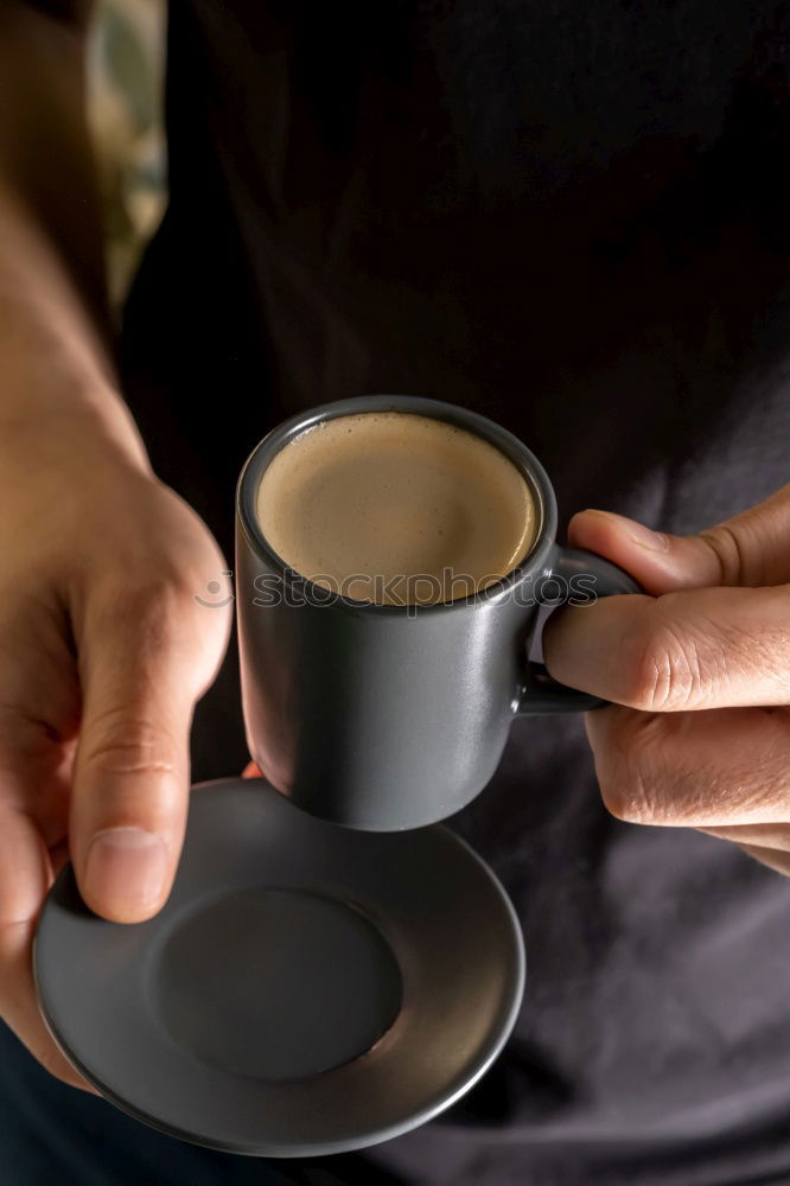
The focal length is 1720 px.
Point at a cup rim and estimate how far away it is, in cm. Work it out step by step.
Location: (419, 409)
Endpoints: (239, 476), (556, 511)
Size in pixels = √((556 − 239)² + (511 − 476)²) = 319 px
Actual size ≈ 6.6 cm
Depth = focal length × actual size ÷ size in pixels = 1720 × 6.6 ÷ 319 = 35.6 cm
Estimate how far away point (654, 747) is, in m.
0.372
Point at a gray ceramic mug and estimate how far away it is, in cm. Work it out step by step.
Location: (396, 662)
Endpoints: (282, 790), (546, 477)
Size in pixels = √((546 − 282)² + (790 − 477)²) = 409 px
Actual size ≈ 8.3 cm
Depth = focal length × actual size ÷ size in pixels = 1720 × 8.3 ÷ 409 = 34.9 cm
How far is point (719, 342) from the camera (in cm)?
40.5
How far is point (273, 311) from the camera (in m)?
0.458
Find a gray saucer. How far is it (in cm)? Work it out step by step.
Location: (287, 982)
Endpoints: (42, 1003), (522, 961)
Size in pixels = √((522 − 42)² + (1003 − 961)²) = 482 px
Actual size ≈ 11.1 cm
Depth = focal length × actual size ÷ size in pixels = 1720 × 11.1 ÷ 482 = 39.6 cm
